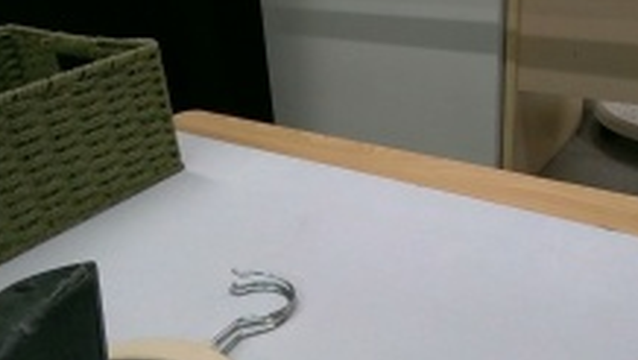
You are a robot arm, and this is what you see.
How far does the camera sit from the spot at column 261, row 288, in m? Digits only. 0.423
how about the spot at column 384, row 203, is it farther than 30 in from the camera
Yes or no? no
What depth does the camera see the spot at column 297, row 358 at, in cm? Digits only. 35.8
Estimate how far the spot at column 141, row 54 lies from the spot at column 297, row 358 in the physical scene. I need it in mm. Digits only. 320
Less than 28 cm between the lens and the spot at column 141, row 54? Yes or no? no
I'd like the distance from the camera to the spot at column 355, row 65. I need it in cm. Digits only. 175.6
